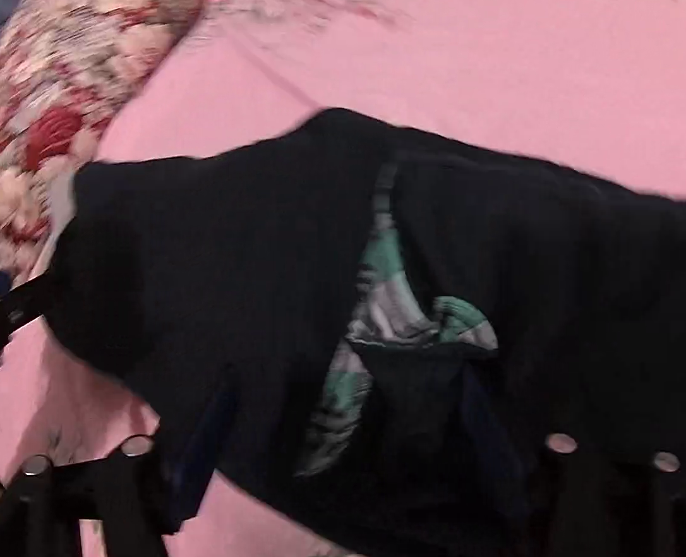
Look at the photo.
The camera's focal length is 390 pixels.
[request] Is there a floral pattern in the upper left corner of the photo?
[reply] Yes, there is a floral pattern in the upper left corner.
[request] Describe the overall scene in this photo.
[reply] A dark garment with a green, grey and black patterned part showing lies spread out on a pink sheet. A floral fabric is visible at the upper left. Dark gripper parts with round metal fasteners reach in from the bottom of the view.
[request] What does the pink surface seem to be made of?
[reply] Fabric
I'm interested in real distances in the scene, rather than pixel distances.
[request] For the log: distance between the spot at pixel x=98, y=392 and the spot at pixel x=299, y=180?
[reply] about 179 mm
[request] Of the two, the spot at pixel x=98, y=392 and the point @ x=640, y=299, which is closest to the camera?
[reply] the point @ x=640, y=299
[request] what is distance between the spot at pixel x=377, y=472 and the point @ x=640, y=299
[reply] about 109 mm
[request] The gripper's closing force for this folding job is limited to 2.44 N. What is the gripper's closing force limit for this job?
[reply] The closing force limit is 2.44 N.
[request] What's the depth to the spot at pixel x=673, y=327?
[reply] about 99 mm
